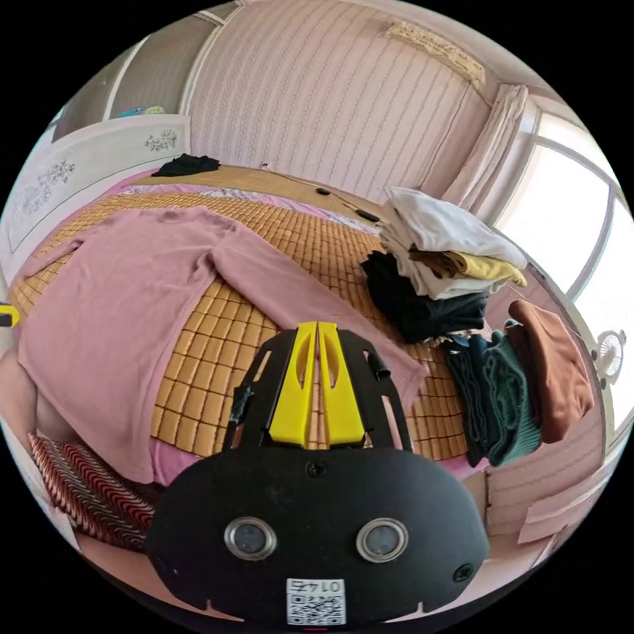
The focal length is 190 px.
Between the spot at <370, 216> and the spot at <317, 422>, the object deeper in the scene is the spot at <370, 216>.
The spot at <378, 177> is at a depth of 149.4cm.
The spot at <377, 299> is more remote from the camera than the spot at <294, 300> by 9.0cm.
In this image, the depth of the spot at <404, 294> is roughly 41.6cm.
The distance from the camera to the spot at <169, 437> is 16.6cm.
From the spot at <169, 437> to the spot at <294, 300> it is 32.1cm.
